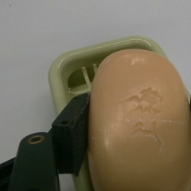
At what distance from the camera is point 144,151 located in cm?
7.2

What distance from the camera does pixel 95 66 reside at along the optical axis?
0.136 metres

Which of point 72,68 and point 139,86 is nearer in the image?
point 139,86

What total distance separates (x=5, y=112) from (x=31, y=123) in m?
0.024

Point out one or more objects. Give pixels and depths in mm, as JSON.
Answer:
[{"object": "pale green soap dish", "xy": [69, 68], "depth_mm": 129}, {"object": "peach-coloured soap bar", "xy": [141, 131], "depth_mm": 75}]

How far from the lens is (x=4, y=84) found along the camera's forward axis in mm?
158

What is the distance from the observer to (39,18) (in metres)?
0.189

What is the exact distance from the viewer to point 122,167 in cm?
7.2

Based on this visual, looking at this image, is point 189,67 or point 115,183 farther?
point 189,67

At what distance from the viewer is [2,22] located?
0.621 ft

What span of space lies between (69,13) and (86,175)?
6.53 inches

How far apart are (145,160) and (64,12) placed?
176mm

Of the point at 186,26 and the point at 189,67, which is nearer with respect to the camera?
the point at 189,67

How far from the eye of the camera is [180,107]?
0.080 meters

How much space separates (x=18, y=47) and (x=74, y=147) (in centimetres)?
13.7

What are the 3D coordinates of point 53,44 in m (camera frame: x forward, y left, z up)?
(0.173, 0.040, 0.048)

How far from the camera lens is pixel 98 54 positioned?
5.13 inches

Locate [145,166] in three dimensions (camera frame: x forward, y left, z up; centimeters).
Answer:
(7.0, -2.1, -3.0)
